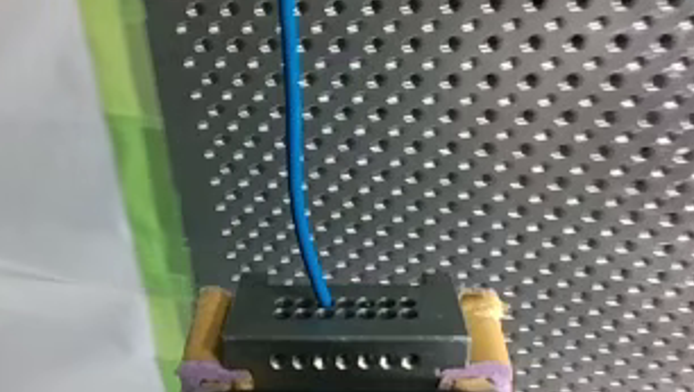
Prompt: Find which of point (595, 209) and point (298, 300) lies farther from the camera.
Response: point (595, 209)

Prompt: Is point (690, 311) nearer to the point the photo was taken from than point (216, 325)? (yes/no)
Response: no

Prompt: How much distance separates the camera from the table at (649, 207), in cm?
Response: 38.0

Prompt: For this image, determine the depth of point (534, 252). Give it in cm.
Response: 41.9

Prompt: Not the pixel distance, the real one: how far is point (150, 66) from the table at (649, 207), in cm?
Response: 29.8

